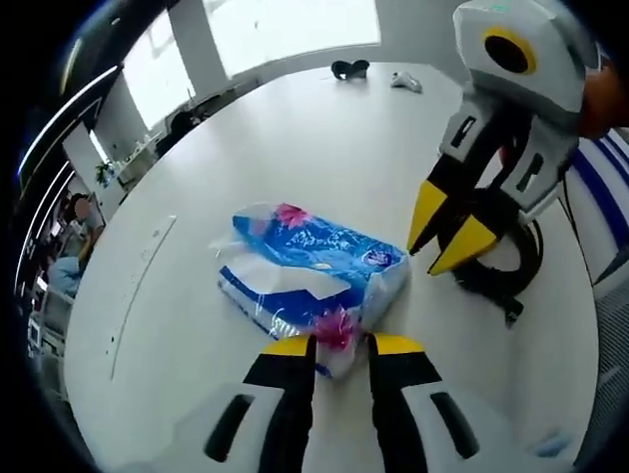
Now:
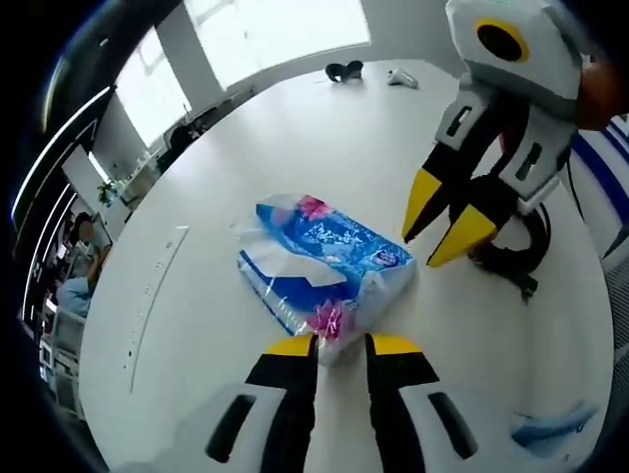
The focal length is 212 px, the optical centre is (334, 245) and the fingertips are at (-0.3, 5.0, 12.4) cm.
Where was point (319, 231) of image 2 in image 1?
[302, 239]
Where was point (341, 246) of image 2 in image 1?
[329, 251]
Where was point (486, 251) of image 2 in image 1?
[473, 269]
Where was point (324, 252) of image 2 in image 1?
[312, 260]
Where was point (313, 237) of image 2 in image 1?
[296, 246]
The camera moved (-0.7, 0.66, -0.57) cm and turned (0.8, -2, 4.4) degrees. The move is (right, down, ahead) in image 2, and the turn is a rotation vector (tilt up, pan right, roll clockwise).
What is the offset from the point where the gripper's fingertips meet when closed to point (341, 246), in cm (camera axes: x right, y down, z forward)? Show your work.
Match in image 1: (329, 251)
Lens distortion: small
Without the rotation = (329, 251) rotated by (-0.8, 2, -4.4) degrees = (337, 254)
Shift in y = 254 - 246 = 8 px, too small to triangulate
Depth by eye ≈ 15.3 cm
Right of the camera = (x - centre x) · depth / focal length = (341 - 334) · 15.3 / 212 = 0.5 cm
Down from the camera = (y - centre y) · depth / focal length = (246 - 245) · 15.3 / 212 = 0.1 cm
Offset = (right, down, depth) - fingertips = (0.5, 0.1, 15.3) - (-0.3, 5.0, 12.4) = (0.8, -4.9, 2.9) cm
Between the fingers? no
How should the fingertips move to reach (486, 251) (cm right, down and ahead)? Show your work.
Match in image 1: (473, 269)
Lens distortion: too large to triangulate
Depth by eye ≈ 13.4 cm
Right of the camera ≈ 11.8 cm
Down from the camera ≈ 0.4 cm
Offset = (right, down, depth) - fingertips = (11.8, 0.4, 13.4) - (-0.3, 5.0, 12.4) = (12.1, -4.6, 1.0) cm
Between the fingers? no
